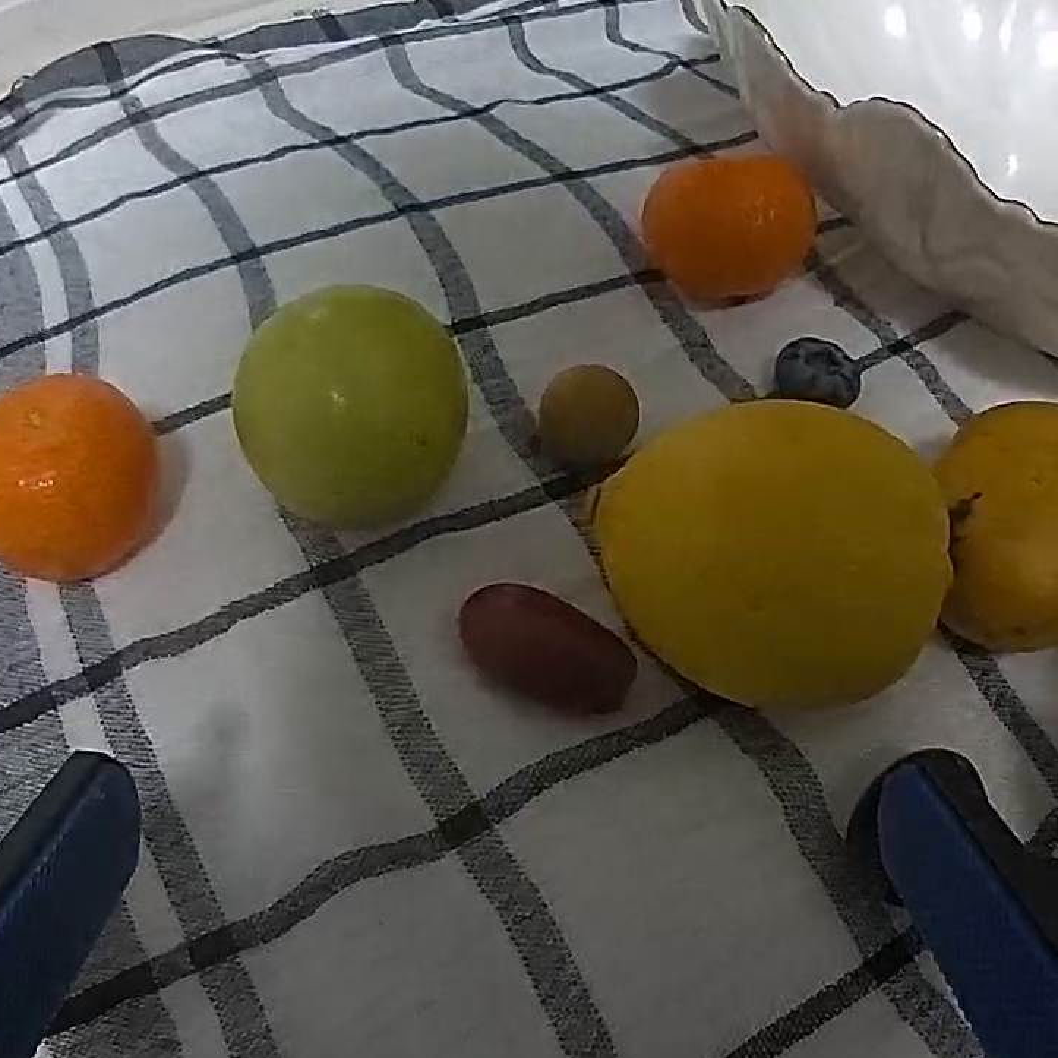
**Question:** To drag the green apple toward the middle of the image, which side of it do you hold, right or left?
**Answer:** Right.

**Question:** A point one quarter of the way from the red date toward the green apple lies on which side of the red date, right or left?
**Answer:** Left.

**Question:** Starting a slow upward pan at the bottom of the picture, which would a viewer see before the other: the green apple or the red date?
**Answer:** The red date.

